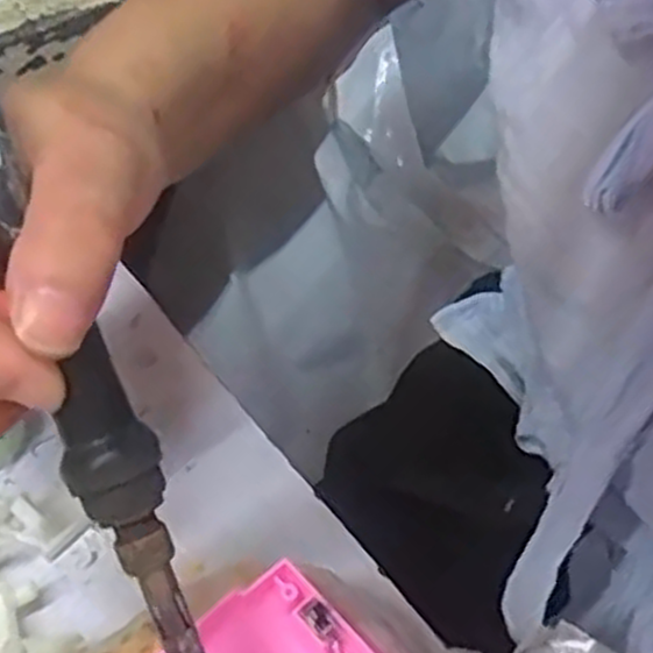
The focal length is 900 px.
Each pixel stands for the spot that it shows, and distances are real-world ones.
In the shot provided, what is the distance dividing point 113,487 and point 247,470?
0.12 m

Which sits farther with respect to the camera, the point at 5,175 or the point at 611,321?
the point at 611,321

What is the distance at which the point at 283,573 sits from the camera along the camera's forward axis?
9.76 inches

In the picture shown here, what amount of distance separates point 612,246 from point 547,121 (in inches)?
1.71

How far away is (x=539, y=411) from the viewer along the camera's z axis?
34.0 cm

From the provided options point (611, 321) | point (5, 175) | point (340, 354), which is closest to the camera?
point (5, 175)

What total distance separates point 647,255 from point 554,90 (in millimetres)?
59

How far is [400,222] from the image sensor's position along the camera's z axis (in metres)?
0.74

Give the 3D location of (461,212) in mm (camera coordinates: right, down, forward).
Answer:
(103, -90, 708)

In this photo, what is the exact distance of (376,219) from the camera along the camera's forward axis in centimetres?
75.9

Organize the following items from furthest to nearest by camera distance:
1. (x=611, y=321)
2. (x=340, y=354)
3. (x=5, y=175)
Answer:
1. (x=340, y=354)
2. (x=611, y=321)
3. (x=5, y=175)

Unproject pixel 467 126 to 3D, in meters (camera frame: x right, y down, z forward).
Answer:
(0.150, -0.217, 0.976)

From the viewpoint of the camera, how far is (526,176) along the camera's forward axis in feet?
0.93

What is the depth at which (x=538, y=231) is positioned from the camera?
11.23 inches

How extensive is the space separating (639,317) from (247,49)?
16.3 centimetres

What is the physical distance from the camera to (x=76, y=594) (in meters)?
0.29

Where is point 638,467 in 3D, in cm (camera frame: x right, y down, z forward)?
(8.2, 3.7, 25.2)

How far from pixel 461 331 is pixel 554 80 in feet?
0.61

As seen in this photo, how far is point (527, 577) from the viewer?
0.948ft

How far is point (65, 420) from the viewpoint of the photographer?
0.20 metres

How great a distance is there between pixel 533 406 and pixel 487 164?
2.160 feet

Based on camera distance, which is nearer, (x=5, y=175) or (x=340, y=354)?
(x=5, y=175)
